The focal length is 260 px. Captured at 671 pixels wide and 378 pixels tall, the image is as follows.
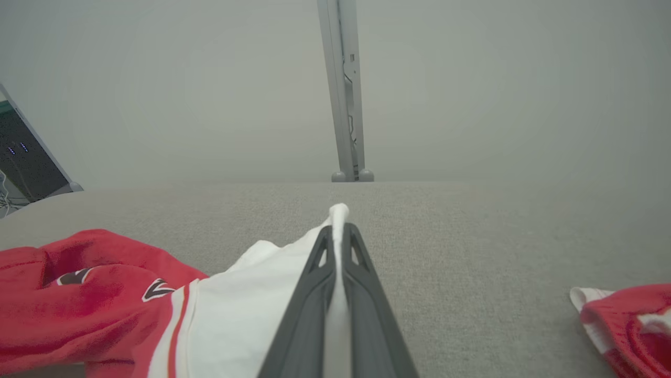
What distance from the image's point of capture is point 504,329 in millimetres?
175

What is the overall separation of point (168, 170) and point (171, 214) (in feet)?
1.772

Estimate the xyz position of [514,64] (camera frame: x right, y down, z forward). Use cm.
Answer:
(34.6, -27.8, 48.3)

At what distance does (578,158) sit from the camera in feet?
1.826

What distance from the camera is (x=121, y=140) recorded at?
75.8cm

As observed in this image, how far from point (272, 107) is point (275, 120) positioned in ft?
0.103

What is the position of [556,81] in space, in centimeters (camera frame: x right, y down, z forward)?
(43.2, -25.0, 48.3)

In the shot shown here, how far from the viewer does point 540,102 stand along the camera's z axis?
510 millimetres

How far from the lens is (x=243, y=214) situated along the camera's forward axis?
1.094 feet

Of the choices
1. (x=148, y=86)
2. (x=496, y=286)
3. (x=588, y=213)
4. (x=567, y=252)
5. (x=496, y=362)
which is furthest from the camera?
(x=148, y=86)

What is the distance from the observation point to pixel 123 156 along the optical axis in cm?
79.4

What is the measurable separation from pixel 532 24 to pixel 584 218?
39.3cm

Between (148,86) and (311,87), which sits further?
(148,86)

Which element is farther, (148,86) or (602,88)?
(148,86)

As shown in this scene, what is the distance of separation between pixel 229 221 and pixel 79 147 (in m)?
0.868

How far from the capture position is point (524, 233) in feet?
0.827

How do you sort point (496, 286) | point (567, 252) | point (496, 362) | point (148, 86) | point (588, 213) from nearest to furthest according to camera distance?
point (496, 362) < point (496, 286) < point (567, 252) < point (588, 213) < point (148, 86)

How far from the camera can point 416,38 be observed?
0.492 metres

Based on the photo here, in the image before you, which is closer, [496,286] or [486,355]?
[486,355]

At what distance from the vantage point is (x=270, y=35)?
1.742 ft

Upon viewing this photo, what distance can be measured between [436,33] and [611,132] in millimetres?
423

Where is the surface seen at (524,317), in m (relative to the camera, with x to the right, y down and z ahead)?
(0.136, 0.077, 0.180)

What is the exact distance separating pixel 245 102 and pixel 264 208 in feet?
1.323
